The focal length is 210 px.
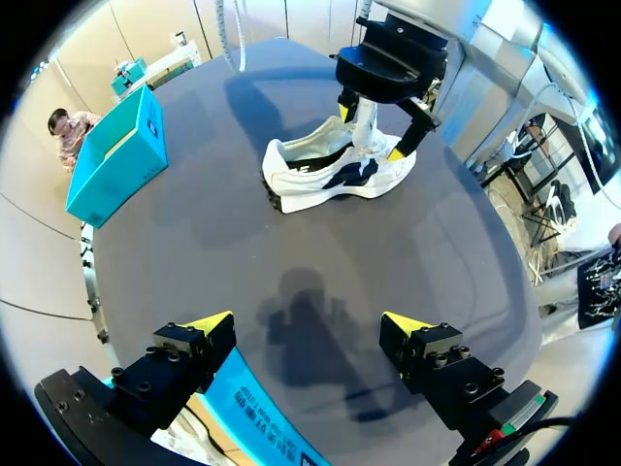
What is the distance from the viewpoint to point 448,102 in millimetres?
538

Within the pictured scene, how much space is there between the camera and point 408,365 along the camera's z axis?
0.231 ft

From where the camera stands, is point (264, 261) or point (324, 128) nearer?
point (324, 128)

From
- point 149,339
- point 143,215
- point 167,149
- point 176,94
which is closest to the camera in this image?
point 149,339

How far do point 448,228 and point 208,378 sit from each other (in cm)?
42.9

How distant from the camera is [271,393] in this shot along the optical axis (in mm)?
256

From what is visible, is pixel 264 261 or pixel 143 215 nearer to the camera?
pixel 264 261

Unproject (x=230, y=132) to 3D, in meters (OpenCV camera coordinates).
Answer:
(-0.187, -0.250, 0.419)

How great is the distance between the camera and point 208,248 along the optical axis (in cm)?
33.2

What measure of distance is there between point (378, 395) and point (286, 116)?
60.8 cm

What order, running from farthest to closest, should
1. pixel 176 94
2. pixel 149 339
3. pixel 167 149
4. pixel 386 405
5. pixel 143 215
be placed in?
pixel 176 94
pixel 167 149
pixel 143 215
pixel 149 339
pixel 386 405

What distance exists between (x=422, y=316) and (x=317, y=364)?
190 mm

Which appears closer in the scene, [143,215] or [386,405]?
[386,405]

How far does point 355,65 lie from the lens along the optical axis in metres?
0.116

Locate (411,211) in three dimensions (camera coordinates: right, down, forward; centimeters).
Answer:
(19.4, -4.9, 35.1)

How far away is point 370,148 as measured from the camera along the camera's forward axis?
271mm

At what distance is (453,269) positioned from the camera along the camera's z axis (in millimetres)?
315

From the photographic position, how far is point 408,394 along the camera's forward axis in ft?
0.811

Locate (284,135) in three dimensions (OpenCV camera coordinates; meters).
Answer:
(-0.053, -0.223, 0.409)

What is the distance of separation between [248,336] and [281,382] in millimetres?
93

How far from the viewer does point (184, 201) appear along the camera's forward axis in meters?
0.362

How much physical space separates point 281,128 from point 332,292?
1.188 ft

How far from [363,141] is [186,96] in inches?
26.28
